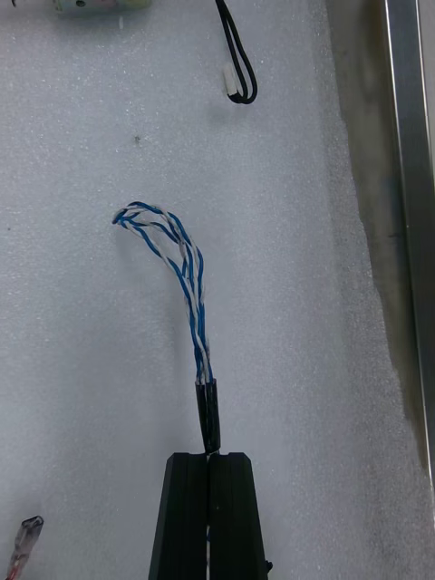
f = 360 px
Depth estimate for point (348, 395), please.
a) 22 centimetres b) 15 centimetres c) 49 centimetres d) 33 centimetres
b
Quick one: depth of point (88, 450)?
a) 4 centimetres b) 25 centimetres c) 7 centimetres d) 13 centimetres
d
Work out how far point (394, 407) is from the camera's viewpoint.
a) 14 centimetres b) 7 centimetres
a
